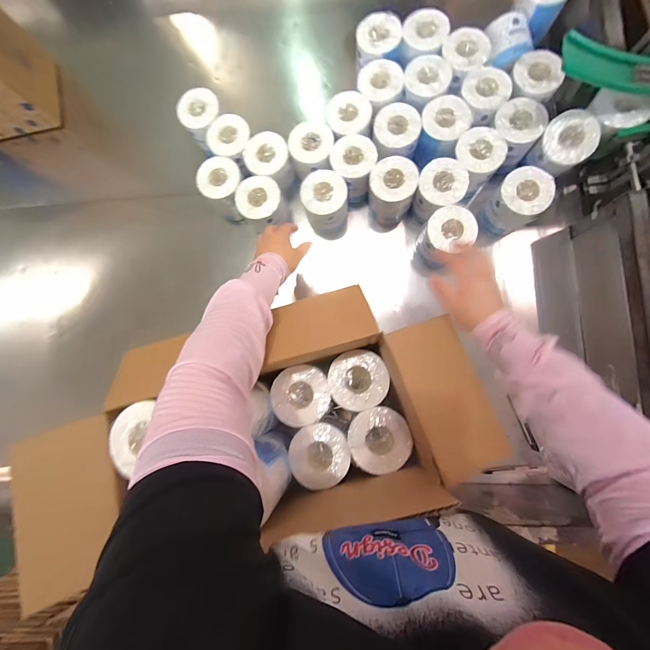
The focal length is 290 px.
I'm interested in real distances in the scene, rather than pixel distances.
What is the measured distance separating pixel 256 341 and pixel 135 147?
111.6 centimetres

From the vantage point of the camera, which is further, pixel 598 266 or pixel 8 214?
pixel 8 214

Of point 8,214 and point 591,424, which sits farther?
point 8,214

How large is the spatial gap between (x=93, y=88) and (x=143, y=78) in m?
0.164

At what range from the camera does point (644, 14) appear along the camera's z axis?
0.661 metres

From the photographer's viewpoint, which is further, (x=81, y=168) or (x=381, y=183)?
(x=81, y=168)

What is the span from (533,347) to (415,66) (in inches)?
25.67

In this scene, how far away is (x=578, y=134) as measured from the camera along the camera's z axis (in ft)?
1.907

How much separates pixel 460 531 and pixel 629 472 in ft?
0.634

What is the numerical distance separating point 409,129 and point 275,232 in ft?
1.252

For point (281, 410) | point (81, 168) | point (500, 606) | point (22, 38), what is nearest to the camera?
point (500, 606)

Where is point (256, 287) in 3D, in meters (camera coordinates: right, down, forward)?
(-0.092, -0.051, 0.400)

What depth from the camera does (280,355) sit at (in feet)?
1.314

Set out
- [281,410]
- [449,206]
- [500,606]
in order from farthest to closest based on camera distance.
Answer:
[449,206] → [281,410] → [500,606]

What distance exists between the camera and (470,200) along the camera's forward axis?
0.753m

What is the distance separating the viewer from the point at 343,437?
0.472 metres

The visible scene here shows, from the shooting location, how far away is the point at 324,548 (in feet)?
0.725

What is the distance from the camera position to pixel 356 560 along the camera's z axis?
0.207 meters

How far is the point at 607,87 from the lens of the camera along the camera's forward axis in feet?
1.837

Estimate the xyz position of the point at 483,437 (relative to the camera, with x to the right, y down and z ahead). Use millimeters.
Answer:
(205, 145, 381)

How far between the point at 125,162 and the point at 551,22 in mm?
1278

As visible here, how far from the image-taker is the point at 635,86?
0.539m

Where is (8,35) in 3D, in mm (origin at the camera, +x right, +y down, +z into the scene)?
(-761, -696, 708)
